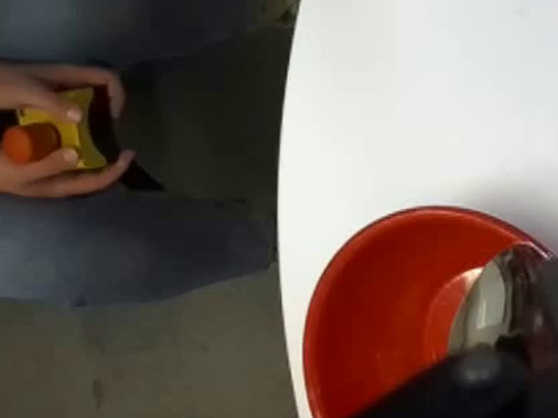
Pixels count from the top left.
Distance of the seated person at column 57, row 1 from the lens in millimeters? No need to be exact. ~1005 millimetres.
What's the camera's distance to the surface at column 512, row 175 in millimeters? No need to be exact. ~467 millimetres.
What's the distance to the surface at column 492, row 99 from the camera position in millimeters? No need to be exact. ~468 millimetres.
What's the depth to the red bowl at column 386, row 308 in millimeters? No need to be exact. ~489 millimetres.
